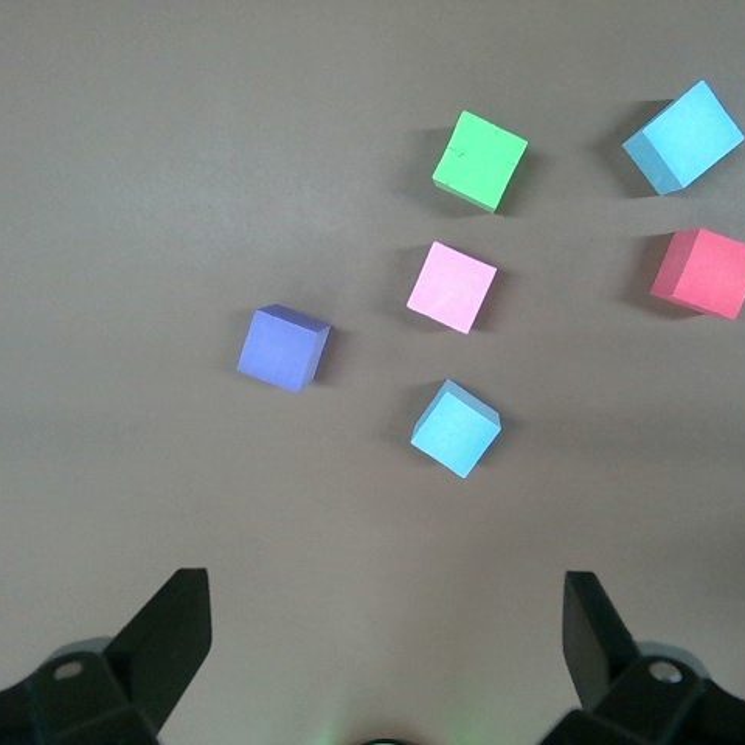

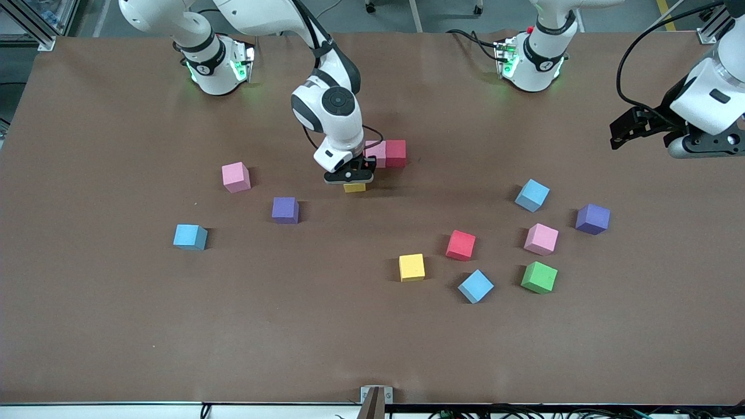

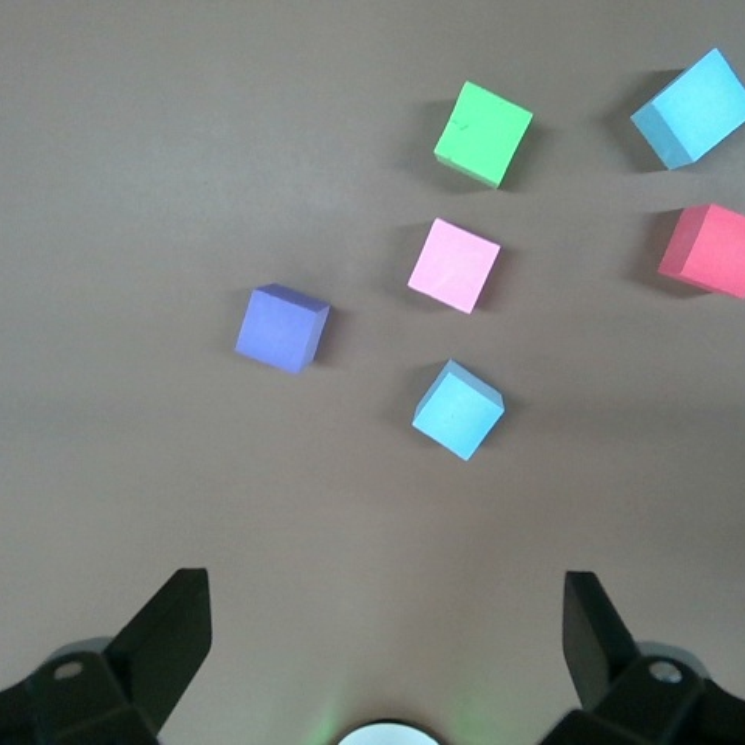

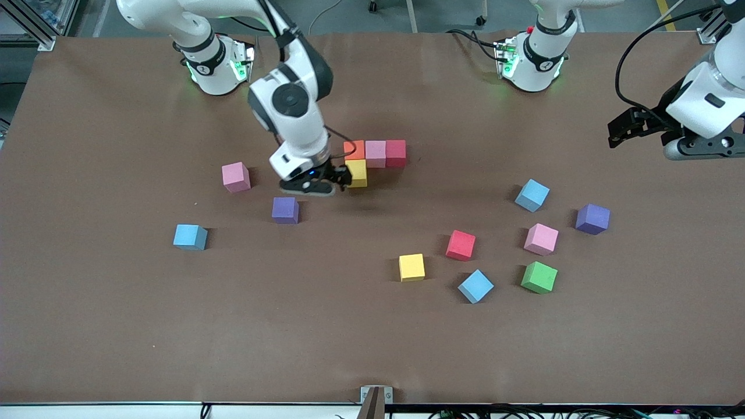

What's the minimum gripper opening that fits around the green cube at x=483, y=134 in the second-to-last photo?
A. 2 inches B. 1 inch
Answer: A
